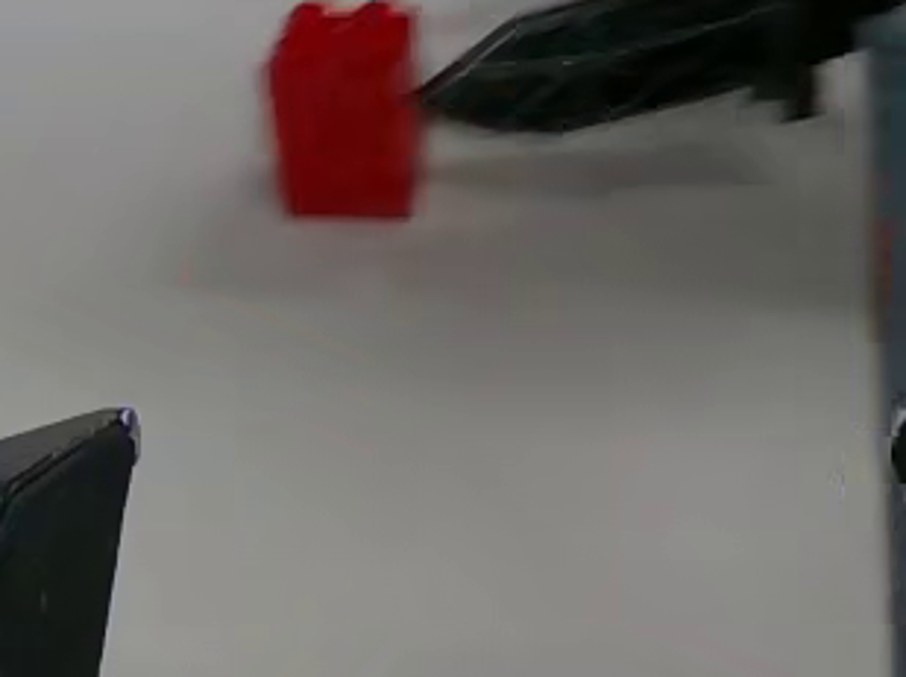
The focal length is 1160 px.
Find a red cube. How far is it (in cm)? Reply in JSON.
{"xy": [341, 112], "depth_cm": 25.2}
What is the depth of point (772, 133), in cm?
28.2
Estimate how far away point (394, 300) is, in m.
0.25
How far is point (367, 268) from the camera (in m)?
0.26
